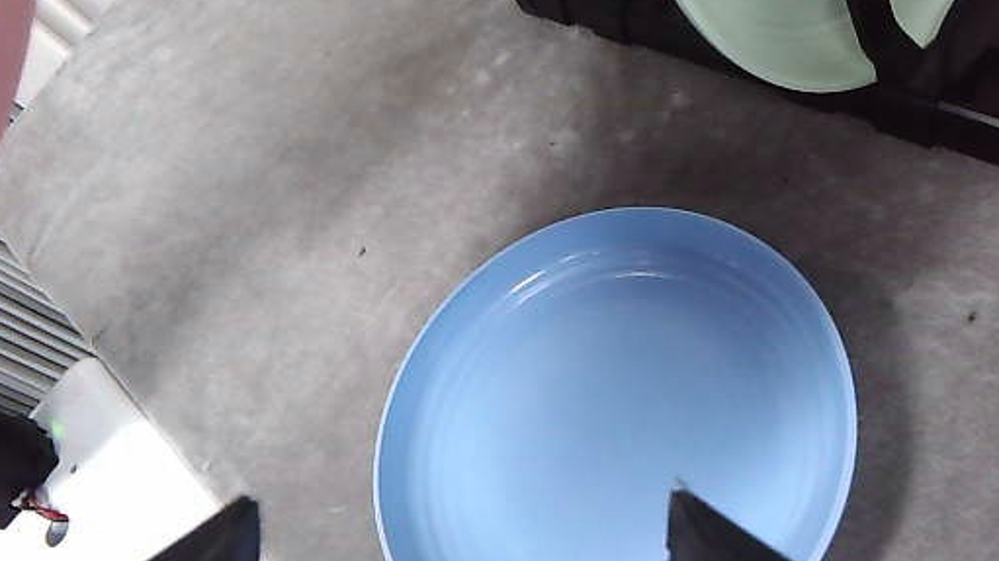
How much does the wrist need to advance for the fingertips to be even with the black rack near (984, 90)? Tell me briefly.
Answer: 0.240 m forward.
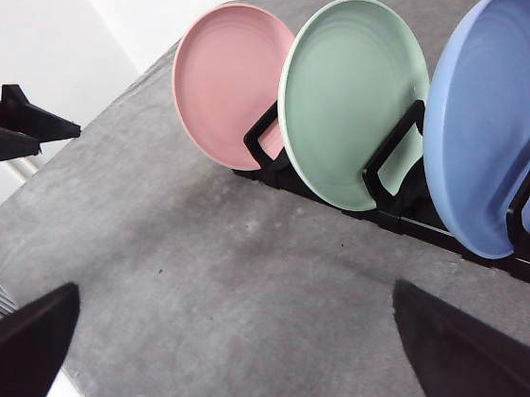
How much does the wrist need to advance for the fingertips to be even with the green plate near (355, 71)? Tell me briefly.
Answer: 0.330 m forward.
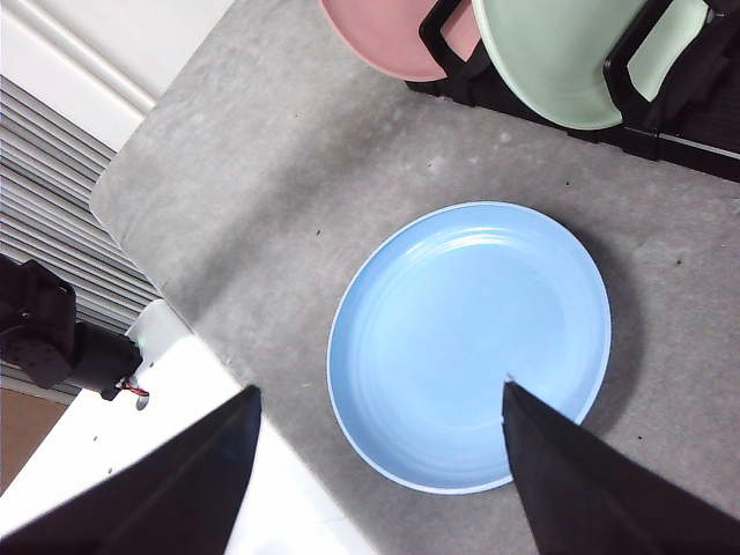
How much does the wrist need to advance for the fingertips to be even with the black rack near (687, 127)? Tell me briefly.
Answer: 0.240 m forward.
